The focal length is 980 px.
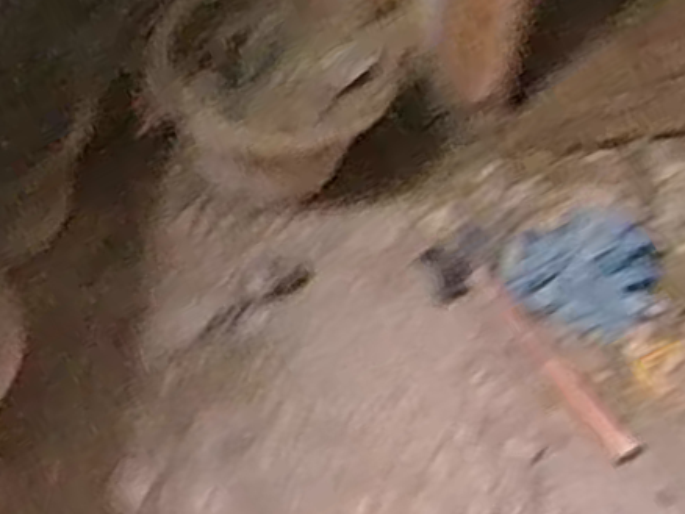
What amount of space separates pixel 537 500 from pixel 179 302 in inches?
16.19

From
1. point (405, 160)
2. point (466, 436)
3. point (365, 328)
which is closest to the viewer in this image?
point (466, 436)

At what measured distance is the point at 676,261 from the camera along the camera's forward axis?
109.6 centimetres

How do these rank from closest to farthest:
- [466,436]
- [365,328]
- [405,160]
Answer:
[466,436], [365,328], [405,160]

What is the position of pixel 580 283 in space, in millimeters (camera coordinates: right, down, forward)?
(244, 29, 1028)

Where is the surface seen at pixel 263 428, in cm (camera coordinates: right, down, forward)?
(-7.7, 16.6, 93.1)

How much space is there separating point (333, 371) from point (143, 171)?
0.976 ft

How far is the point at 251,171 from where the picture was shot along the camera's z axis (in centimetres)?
106.7

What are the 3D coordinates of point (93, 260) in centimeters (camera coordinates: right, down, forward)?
(-26.0, 0.4, 101.3)

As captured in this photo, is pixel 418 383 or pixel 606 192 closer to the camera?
pixel 418 383

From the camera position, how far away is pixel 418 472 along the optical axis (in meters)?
0.906

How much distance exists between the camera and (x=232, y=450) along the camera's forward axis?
0.909 m

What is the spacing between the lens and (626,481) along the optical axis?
935 millimetres

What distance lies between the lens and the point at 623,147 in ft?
4.154

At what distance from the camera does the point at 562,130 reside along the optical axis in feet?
4.120

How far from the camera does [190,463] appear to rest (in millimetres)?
894

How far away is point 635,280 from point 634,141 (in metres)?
0.276

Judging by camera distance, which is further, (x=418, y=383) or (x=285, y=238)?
(x=285, y=238)

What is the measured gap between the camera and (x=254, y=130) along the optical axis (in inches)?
42.06

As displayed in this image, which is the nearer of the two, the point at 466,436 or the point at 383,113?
the point at 466,436

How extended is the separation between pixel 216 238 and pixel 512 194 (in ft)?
1.146

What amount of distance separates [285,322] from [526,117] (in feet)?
1.401

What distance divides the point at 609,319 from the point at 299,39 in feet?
1.491
